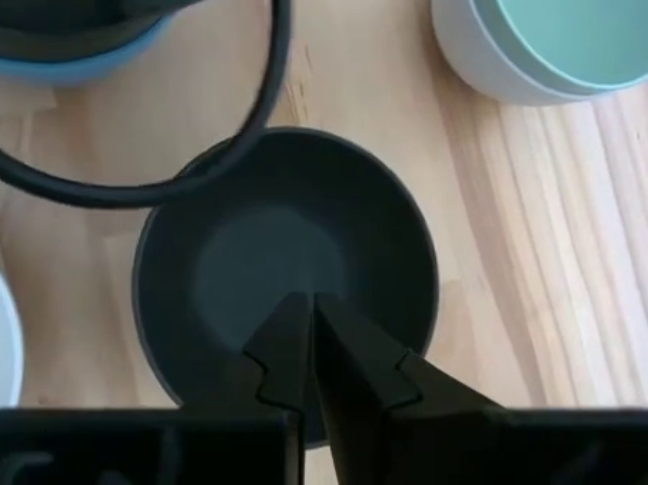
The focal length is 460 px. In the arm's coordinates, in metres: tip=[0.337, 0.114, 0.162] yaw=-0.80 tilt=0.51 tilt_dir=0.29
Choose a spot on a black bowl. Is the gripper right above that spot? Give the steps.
Black bowl: at (306, 225)
Spot straight below the gripper: (220, 288)
Gap right in the picture ≈ 0.050 m
Gap up in the picture ≈ 0.038 m
Picture right, in the arm's axes = (cos(yaw), sin(yaw)) = (cos(-0.80), sin(-0.80)) = (0.697, -0.717)
Picture up, in the arm's axes = (-sin(yaw), cos(yaw)) = (0.717, 0.697)
Move = gap right × picture right + gap up × picture up = 0.050 × (0.697, -0.717) + 0.038 × (0.717, 0.697) = (0.062, -0.009) m
Goal = tip + move = (0.337, 0.114) + (0.062, -0.009) = (0.399, 0.105) m
Distance to move = √(0.062² + (-0.009)²) = 0.063 m
Lined up (within 0.02 m)? 0.063 ≥ 0.02, so no
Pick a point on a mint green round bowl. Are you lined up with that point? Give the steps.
Mint green round bowl: at (588, 25)
Spot straight below the gripper: (220, 288)
Gap right in the picture ≈ 0.245 m
Gap up in the picture ≈ 0.178 m
Picture right, in the arm's axes = (cos(yaw), sin(yaw)) = (cos(-0.80), sin(-0.80)) = (0.697, -0.717)
Picture up, in the arm's axes = (-sin(yaw), cos(yaw)) = (0.717, 0.697)
Move = gap right × picture right + gap up × picture up = 0.245 × (0.697, -0.717) + 0.178 × (0.717, 0.697) = (0.298, -0.052) m
Goal = tip + move = (0.337, 0.114) + (0.298, -0.052) = (0.635, 0.062) m
Distance to move = √(0.298² + (-0.052)²) = 0.303 m
Lined up (within 0.02 m)? 0.303 ≥ 0.02, so no
